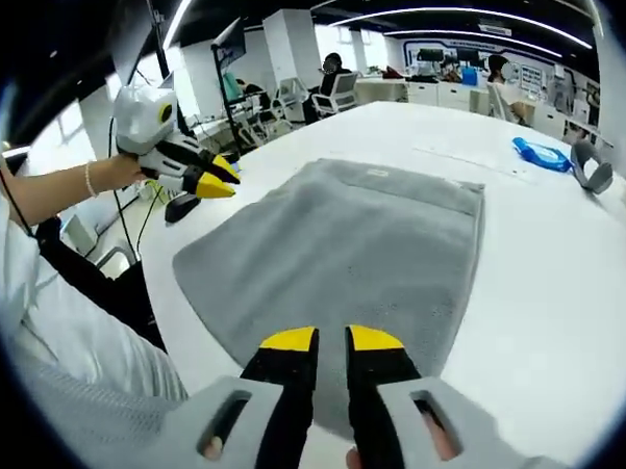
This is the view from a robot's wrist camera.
For point column 471, row 383 versus the towel located at column 346, row 257, the deeper object is the towel located at column 346, row 257.
Ranking point column 330, row 339 and point column 177, row 73 by depth, the farther comes out as point column 177, row 73.
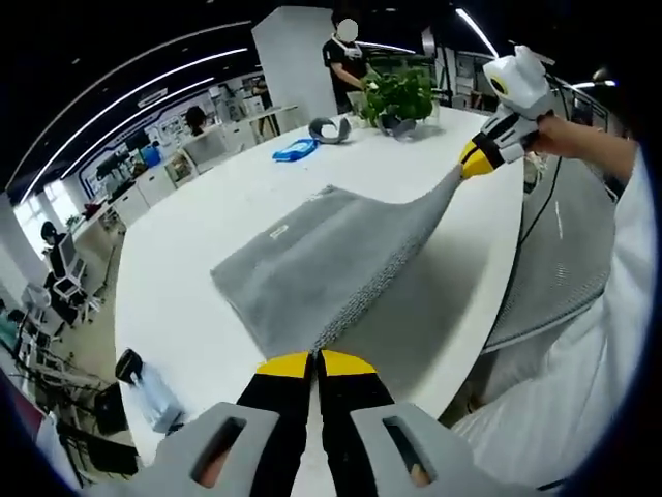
For point column 191, row 147 versus the white table located at column 207, row 311, the deeper object is point column 191, row 147.
Ranking point column 275, row 89 and point column 397, row 361 by depth, the farther comes out as point column 275, row 89.
